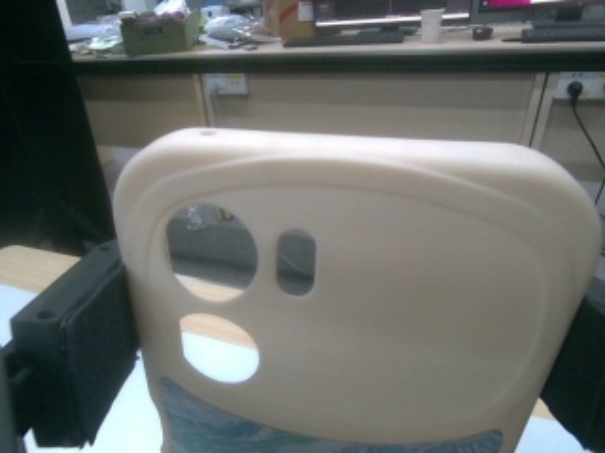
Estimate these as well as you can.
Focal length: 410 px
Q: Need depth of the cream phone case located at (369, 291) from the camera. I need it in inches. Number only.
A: 2.8
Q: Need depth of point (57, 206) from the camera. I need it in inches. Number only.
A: 56.5
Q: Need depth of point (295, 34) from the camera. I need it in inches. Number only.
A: 67.3
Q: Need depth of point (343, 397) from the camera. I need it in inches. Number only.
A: 3.1
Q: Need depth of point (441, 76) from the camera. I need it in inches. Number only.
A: 52.8
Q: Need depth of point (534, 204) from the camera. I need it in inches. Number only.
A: 2.5
